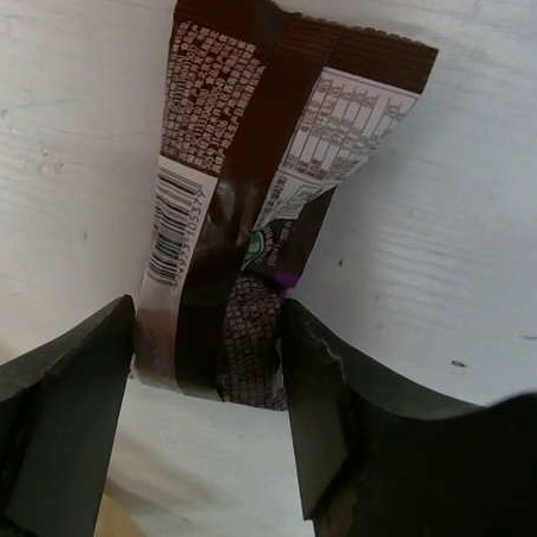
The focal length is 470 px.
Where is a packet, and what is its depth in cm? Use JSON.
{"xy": [282, 99], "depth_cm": 10.3}
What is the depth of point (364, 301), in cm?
14.4
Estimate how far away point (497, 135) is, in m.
0.118
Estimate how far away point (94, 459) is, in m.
0.102
